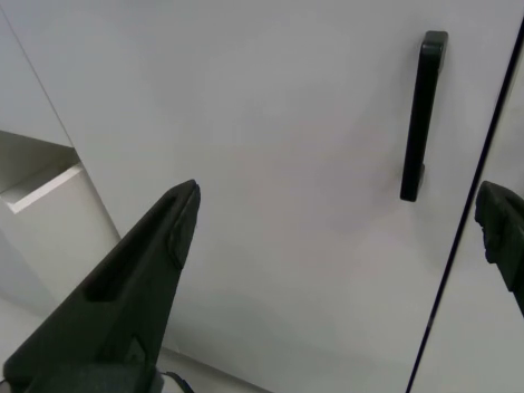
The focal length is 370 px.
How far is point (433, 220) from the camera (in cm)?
26.7
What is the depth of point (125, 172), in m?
0.381
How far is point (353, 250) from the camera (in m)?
0.319
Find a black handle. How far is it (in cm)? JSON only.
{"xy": [432, 55], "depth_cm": 17.6}
